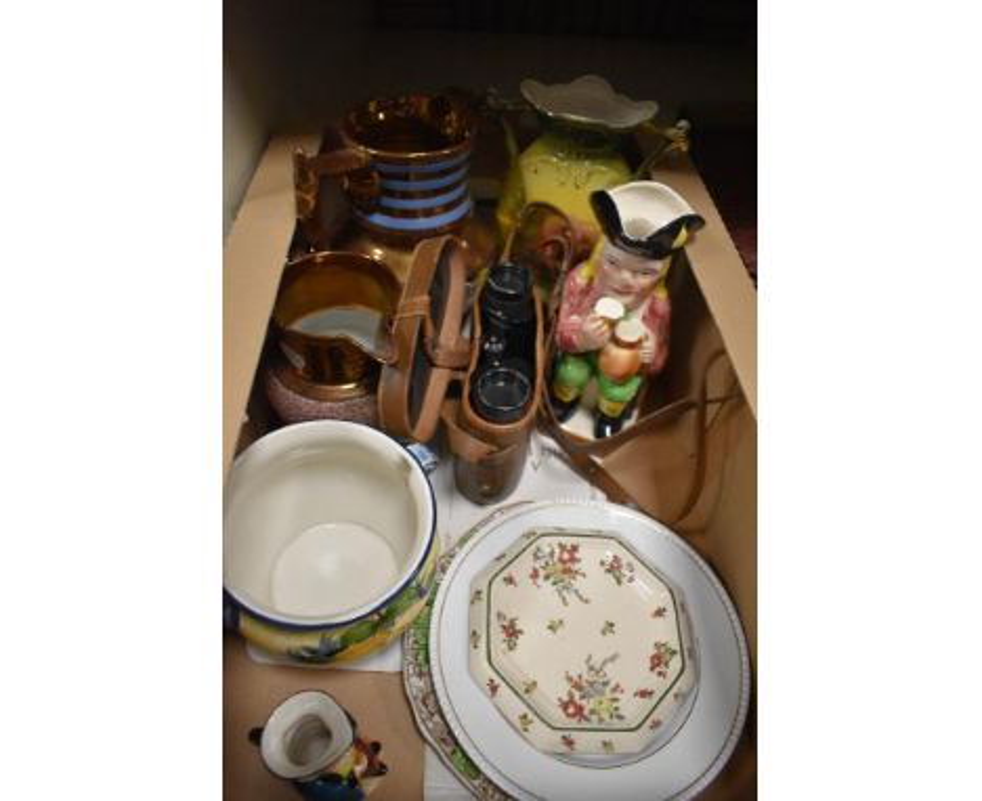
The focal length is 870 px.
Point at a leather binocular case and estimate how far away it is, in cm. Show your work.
Pixel: (450, 367)
Edges: (418, 244), (489, 502)
Span in pixels = √((489 - 418)² + (502 - 244)²) = 268 px
Actual span ≈ 21.8 cm
Distance = focal length · actual span / span in pixels = 870 · 21.8 / 268 = 70.8 cm
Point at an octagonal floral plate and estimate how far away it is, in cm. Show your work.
Pixel: (580, 642)
Edges: (500, 554), (662, 734)
Span in pixels = √((662 - 500)² + (734 - 554)²) = 242 px
Actual span ≈ 19.2 cm
Distance = focal length · actual span / span in pixels = 870 · 19.2 / 242 = 69.0 cm
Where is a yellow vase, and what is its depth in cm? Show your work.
Pixel: (563, 175)
Edges: (498, 204), (620, 149)
Span in pixels = √((620 - 498)² + (204 - 149)²) = 134 px
Actual span ≈ 12.3 cm
Distance = focal length · actual span / span in pixels = 870 · 12.3 / 134 = 79.9 cm
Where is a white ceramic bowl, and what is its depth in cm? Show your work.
Pixel: (326, 542)
Edges: (311, 661), (343, 422)
Span in pixels = √((343 - 311)² + (661 - 422)²) = 241 px
Actual span ≈ 18.9 cm
Distance = focal length · actual span / span in pixels = 870 · 18.9 / 241 = 68.2 cm
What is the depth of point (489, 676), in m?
0.650
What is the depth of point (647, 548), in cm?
74.0
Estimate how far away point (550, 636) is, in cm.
69.9
